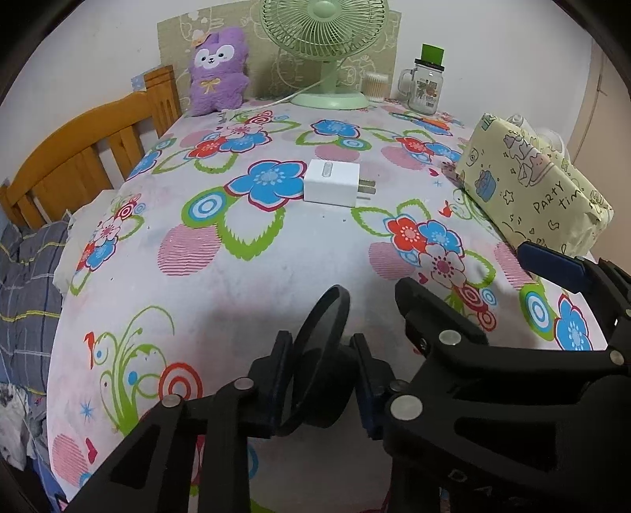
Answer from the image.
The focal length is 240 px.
(1) Depth reading at the black oval disc at (322,347), in millimeters? Just the number.
Solution: 90
(2) Find the distance between the flowered tablecloth at (245,299) and the camera. (Unit: millimeters) Just the number.
Solution: 147
(3) How far away does the white charger at (331,188) sit from the point where this was shot, in millimeters? Just the number.
Solution: 190
(4) At what distance from the camera does the surface at (266,267) appear, in millimeters? Just the number.
Solution: 162
(5) Tell me which of the surface at (267,248) and the surface at (241,311) sits nearer to the lens.
Solution: surface at (241,311)
